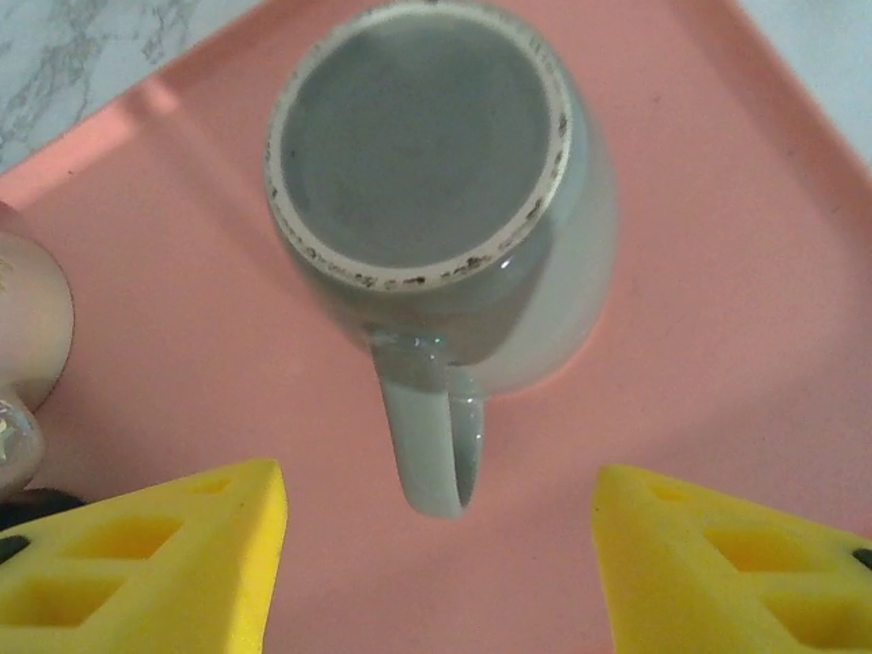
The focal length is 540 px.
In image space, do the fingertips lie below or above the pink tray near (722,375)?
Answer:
Below.
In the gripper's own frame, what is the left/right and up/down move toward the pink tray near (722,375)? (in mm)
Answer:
88 millimeters right; 22 millimeters down.
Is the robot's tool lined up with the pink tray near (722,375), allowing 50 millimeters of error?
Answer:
no
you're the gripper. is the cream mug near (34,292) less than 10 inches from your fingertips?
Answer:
yes
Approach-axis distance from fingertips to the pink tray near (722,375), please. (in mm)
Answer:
69 millimeters forward.
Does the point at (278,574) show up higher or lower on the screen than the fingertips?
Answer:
Lower.
